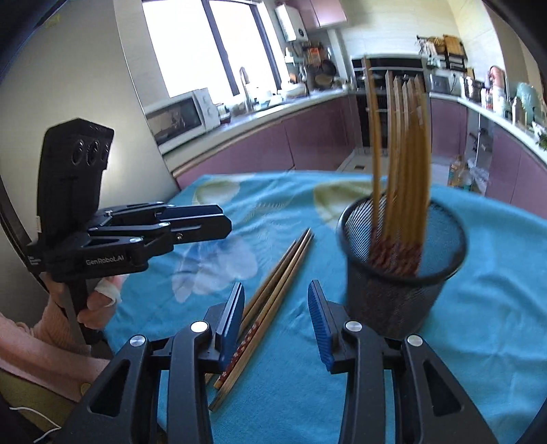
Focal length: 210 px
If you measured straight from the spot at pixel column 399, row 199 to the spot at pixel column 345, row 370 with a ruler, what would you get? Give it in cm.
12.2 centimeters

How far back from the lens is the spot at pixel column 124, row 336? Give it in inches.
8.4 inches

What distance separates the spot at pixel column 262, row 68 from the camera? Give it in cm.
175.0 centimeters

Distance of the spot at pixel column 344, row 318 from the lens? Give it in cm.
8.9 centimeters

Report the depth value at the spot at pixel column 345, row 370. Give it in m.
0.066 meters

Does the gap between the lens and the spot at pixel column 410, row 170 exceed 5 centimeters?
yes

